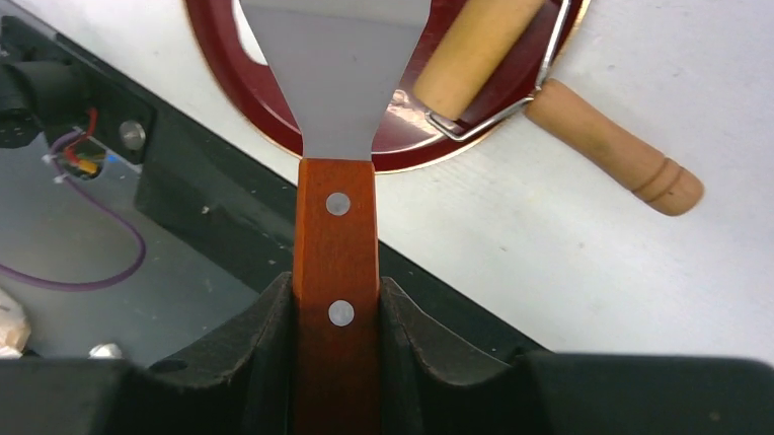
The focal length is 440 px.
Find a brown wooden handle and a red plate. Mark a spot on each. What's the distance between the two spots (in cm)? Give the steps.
Brown wooden handle: pixel (662, 183), depth ≈ 26.3 cm
Red plate: pixel (411, 144), depth ≈ 35.4 cm
Gap across the image ≈ 14.4 cm
Depth gap = 35.4 - 26.3 = 9.1 cm
Straight-line distance = √(gap across the image² + depth gap²) = √(14.4² + 9.1²) = 17.0 cm
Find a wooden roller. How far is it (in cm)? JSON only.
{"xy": [500, 7], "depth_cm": 26.6}
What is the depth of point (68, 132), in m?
0.455
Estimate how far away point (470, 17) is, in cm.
27.7
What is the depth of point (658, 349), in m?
0.350
